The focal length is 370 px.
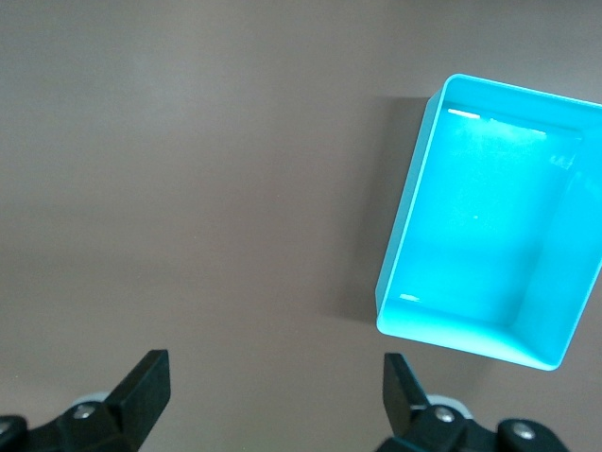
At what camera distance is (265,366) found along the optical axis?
0.60 meters

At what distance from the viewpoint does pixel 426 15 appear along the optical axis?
48.2 centimetres

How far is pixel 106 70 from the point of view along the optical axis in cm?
52.2

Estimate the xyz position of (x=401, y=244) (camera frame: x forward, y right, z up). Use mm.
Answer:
(452, 124, -23)

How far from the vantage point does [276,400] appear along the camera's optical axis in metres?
0.61

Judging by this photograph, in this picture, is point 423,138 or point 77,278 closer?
point 423,138

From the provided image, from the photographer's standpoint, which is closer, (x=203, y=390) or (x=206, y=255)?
(x=206, y=255)

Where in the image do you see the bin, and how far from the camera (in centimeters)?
[486,268], 54.4 centimeters

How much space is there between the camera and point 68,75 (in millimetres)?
527

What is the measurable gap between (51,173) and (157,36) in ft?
0.86

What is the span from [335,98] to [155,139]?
0.878ft

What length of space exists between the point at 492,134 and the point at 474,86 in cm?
11.4

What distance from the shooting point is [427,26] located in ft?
1.59

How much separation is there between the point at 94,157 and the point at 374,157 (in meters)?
0.42

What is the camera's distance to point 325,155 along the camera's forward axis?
52.6 cm

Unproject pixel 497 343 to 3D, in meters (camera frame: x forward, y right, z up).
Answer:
(0.499, 0.272, -0.163)

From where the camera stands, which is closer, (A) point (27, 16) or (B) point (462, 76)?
(B) point (462, 76)

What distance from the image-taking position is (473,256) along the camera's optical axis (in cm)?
54.2
